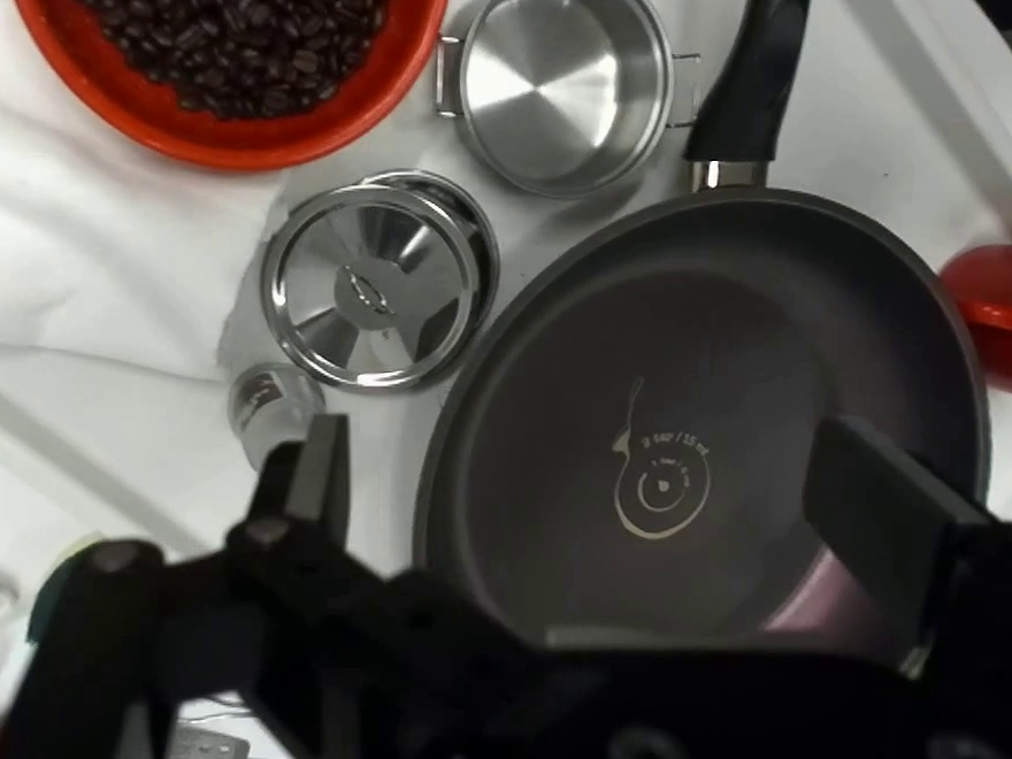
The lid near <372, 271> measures 9.9 cm across.
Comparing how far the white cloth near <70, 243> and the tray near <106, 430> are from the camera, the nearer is the white cloth.
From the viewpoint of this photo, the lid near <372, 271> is 38.7 cm away.
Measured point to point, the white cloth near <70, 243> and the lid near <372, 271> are 12.9 cm apart.
